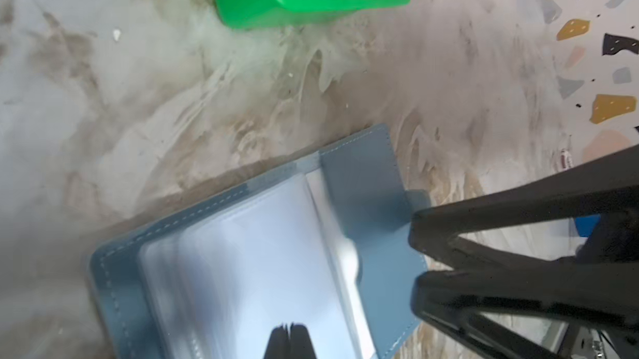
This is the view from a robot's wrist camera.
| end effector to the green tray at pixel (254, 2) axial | 2.5 inches |
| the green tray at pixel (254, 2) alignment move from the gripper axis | 0.5 inches left, 3.0 inches up |
